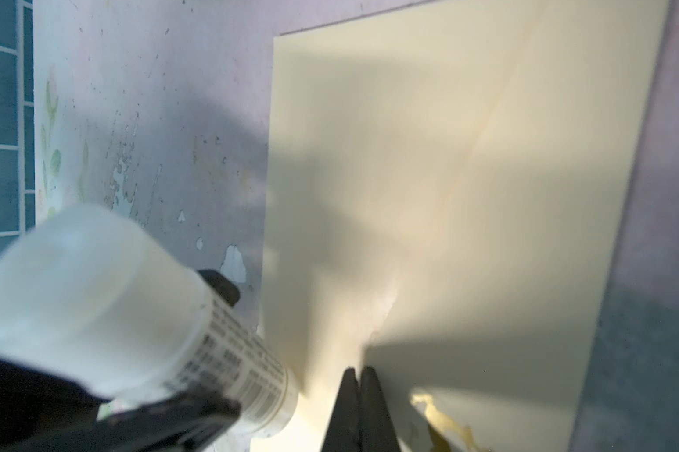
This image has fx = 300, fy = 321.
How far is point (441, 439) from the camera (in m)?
0.084
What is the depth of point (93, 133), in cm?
25.6
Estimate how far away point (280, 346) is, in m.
0.123
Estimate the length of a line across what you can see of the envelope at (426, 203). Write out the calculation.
Actual size ≈ 10.9 cm
Edge pixels: (267, 194), (620, 214)
Size in the image = sqrt((620 - 267)^2 + (214 - 194)^2) = 354 px
